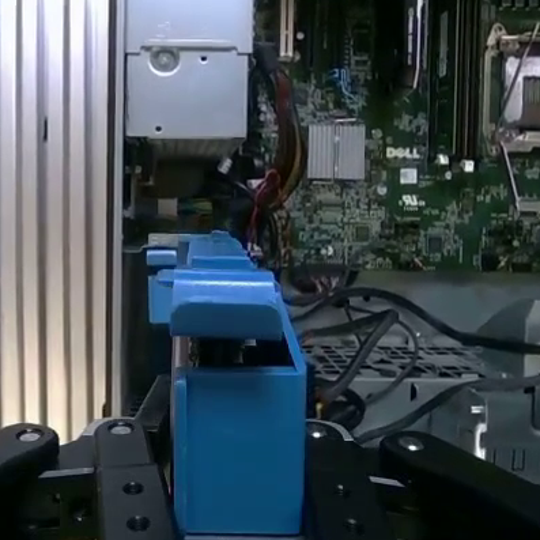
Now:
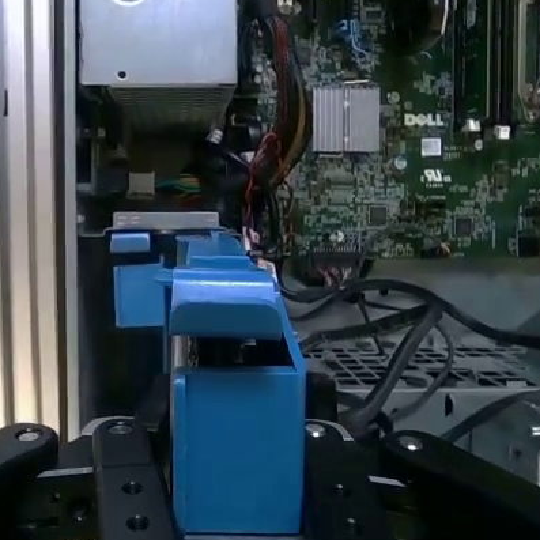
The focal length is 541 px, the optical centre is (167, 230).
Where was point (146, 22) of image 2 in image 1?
[178, 89]
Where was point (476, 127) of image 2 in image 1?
[445, 161]
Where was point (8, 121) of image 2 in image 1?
[47, 147]
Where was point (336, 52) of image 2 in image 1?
[329, 93]
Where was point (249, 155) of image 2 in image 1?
[254, 183]
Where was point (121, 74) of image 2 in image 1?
[158, 128]
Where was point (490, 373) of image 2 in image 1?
[450, 367]
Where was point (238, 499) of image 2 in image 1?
moved
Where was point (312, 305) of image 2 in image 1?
[305, 308]
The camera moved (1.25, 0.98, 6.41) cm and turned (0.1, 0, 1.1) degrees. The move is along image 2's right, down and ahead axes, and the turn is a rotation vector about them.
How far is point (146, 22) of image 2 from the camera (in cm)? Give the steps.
Match in image 1: (178, 89)
Lens distortion: small
With the camera's turn undone = (178, 89) rotated by (-0.1, 0, -1.1) degrees = (175, 90)
Parallax in y = 90 - 22 = 68 px
Pixels from centre = 90 - 230 = -140 px
Depth = (focal length * move down - pixels from centre * move ahead) / parallax = (541 * 0.98 - (-140) * 6.41) / 68 = (530.18 - (-897.4)) / 68 = 1427.58 / 68 = 21.0 cm
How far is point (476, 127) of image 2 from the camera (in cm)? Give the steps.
Match in image 1: (445, 161)
Lens distortion: small
With the camera's turn undone = (445, 161) rotated by (-0.1, 0, -1.1) degrees = (444, 157)
Parallax in x = 444 - 476 = -32 px
Pixels from centre = 444 - 167 = 277 px
Depth = (focal length * move right - pixels from centre * move ahead) / parallax = (541 * 1.25 - 277 * 6.41) / (-32) = (676.25 - 1775.57) / (-32) = -1099.32 / (-32) = 34.4 cm
